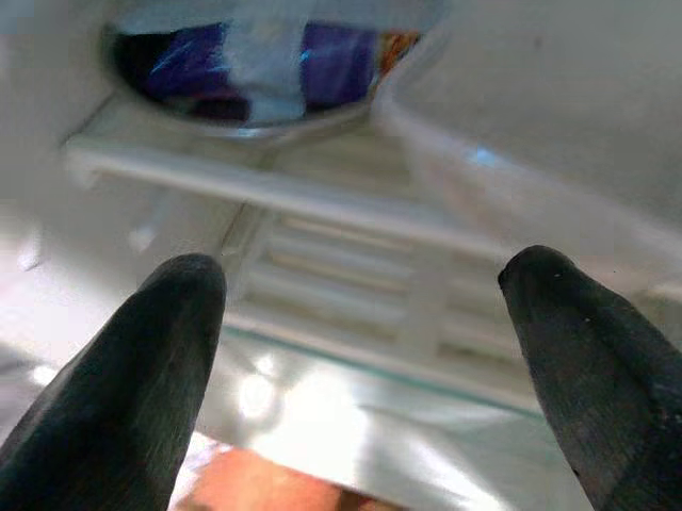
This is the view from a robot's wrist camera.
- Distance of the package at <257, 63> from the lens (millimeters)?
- 184 millimeters
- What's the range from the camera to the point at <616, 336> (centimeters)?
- 6 centimeters
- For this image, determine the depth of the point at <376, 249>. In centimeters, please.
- 31 centimeters
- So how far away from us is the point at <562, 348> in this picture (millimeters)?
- 76 millimeters
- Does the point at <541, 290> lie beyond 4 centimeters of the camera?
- yes
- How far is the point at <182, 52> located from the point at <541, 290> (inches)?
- 7 inches
